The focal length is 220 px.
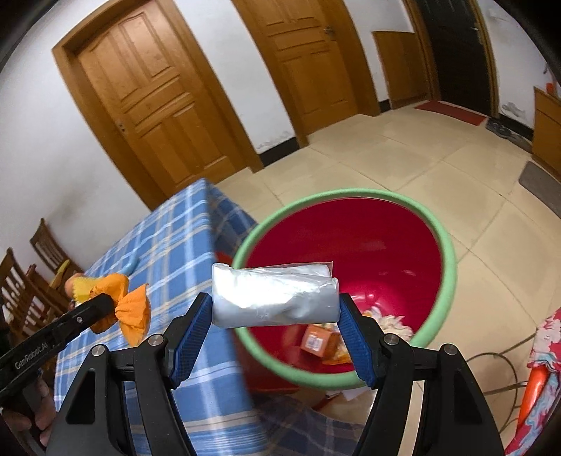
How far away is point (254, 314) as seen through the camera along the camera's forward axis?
0.347 feet

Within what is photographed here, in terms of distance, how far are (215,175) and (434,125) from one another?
1.979 meters

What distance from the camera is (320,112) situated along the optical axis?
5.702ft

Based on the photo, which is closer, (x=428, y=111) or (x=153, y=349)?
(x=153, y=349)

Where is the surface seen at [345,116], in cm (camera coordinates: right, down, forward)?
(70.0, -123.6, 183.6)

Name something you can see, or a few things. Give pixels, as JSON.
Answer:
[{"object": "red basin", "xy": [438, 267]}]

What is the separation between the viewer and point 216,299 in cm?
10.8

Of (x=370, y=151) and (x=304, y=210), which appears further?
(x=370, y=151)

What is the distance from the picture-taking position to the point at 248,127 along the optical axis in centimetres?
144.7

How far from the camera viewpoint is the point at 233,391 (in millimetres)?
141

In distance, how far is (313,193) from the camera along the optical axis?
1216mm

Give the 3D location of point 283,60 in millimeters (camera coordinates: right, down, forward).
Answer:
(63, -1492, 1341)

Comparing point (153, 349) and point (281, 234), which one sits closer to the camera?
point (153, 349)

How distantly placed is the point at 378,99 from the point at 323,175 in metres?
1.239

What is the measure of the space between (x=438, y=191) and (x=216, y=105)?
1.634 m

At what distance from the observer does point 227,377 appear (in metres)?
0.151

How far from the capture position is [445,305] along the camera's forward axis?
12.1 centimetres

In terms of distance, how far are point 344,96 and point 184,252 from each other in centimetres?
215.6
